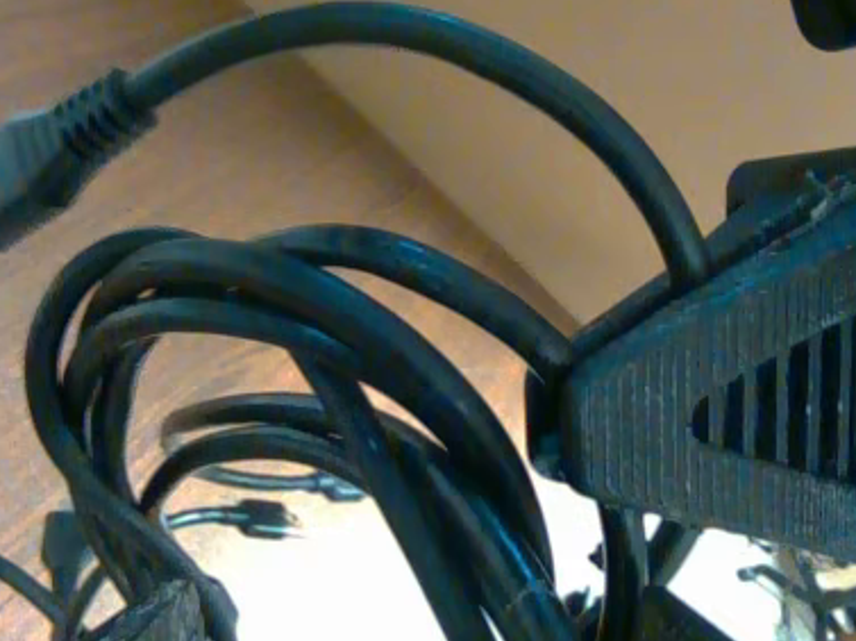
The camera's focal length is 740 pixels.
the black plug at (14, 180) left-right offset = left 2.2 inches
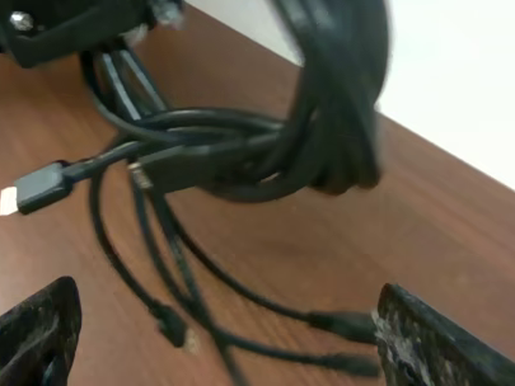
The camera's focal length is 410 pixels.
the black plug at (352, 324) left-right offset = right 5.0 inches
